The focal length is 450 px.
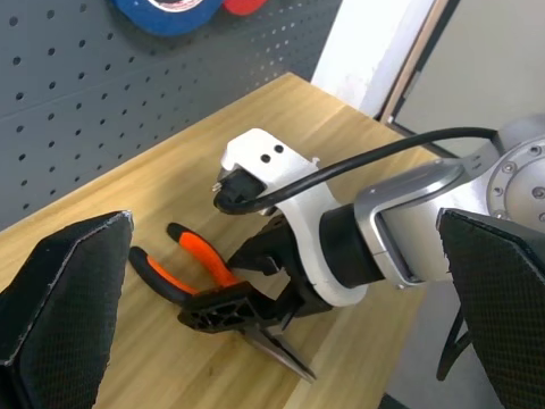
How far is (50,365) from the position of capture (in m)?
0.064

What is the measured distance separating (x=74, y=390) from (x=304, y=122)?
1.749ft

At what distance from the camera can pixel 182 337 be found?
324 millimetres

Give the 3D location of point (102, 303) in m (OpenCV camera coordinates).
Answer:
(-0.032, 0.019, 0.083)

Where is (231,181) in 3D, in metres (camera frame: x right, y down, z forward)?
(-0.025, -0.014, 0.261)

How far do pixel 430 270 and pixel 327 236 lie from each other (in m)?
0.056

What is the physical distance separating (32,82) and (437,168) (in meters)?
0.255

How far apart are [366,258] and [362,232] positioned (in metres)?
0.016

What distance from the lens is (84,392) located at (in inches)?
2.93

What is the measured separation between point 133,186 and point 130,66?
0.110 meters

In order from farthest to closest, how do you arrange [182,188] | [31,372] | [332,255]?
[182,188] → [332,255] → [31,372]

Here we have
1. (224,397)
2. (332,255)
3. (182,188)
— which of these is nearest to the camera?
(332,255)

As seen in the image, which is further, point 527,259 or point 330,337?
point 330,337

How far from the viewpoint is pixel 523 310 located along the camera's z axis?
0.248ft

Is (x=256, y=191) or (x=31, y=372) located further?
(x=256, y=191)

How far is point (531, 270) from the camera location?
0.074m

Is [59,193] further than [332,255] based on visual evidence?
Yes

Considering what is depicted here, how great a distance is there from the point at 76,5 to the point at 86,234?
25.2 cm

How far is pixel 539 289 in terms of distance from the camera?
7.2cm

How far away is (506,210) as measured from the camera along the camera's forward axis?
0.688ft

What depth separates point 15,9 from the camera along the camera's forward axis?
0.242 meters

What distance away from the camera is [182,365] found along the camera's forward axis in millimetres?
311

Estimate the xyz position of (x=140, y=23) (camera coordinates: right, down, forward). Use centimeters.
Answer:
(-9.3, -12.8, 30.4)
